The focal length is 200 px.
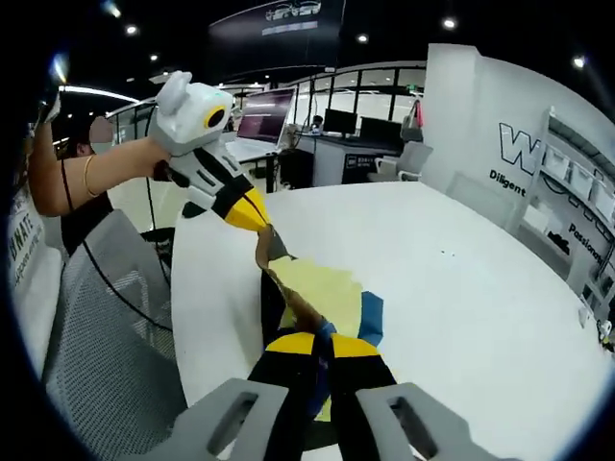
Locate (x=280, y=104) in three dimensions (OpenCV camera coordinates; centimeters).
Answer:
(-14.0, -48.4, 59.1)

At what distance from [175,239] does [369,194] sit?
2.149 feet

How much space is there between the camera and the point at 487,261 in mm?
441

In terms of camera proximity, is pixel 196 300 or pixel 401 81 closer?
pixel 196 300

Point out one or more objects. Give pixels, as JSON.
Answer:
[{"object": "garment", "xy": [322, 286]}, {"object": "grey mesh chair", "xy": [106, 327]}]

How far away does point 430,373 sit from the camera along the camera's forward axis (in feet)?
0.665

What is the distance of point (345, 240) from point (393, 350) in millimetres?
270

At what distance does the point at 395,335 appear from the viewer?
10.09 inches

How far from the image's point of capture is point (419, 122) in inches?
79.47

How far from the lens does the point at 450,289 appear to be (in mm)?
346

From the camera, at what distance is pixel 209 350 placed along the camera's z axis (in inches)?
8.20

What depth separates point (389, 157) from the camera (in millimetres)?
2254

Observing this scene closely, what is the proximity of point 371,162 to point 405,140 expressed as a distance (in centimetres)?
57.5

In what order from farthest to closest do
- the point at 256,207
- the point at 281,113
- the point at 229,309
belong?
the point at 281,113
the point at 229,309
the point at 256,207

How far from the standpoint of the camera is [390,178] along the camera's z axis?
2127 millimetres

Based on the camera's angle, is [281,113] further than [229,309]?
Yes

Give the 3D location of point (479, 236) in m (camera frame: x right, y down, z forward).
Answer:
(0.579, -0.013, 0.568)

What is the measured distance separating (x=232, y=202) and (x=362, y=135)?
3728 millimetres
